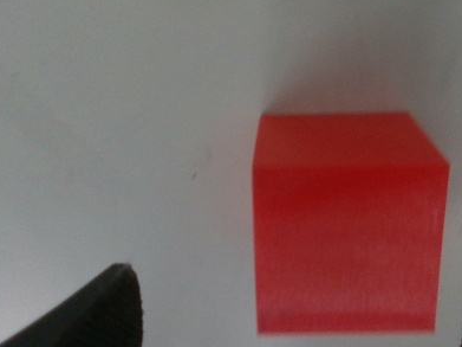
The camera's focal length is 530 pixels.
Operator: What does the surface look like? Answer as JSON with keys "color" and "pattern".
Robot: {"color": "light grey", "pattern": "plain"}
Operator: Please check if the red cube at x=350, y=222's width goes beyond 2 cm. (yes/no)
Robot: yes
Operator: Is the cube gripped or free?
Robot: free, not gripped
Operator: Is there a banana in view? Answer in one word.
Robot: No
